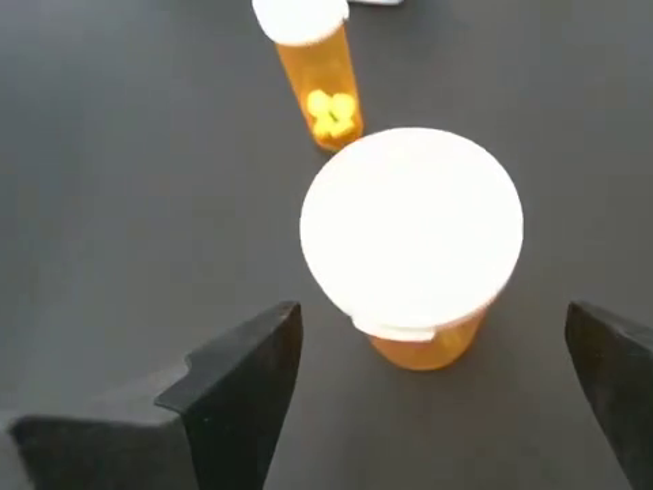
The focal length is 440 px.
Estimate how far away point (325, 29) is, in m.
0.132
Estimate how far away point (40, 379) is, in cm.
15.7
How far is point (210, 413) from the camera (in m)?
0.065
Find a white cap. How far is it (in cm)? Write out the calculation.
Position in the image: (414, 245)
Edge pixels: (336, 155), (488, 307)
Apparent size = √((488 - 336)² + (307 - 155)²) = 215 px
Actual size ≈ 4.8 cm
Depth = focal length · actual size / apparent size = 440 · 4.8 / 215 = 9.8 cm
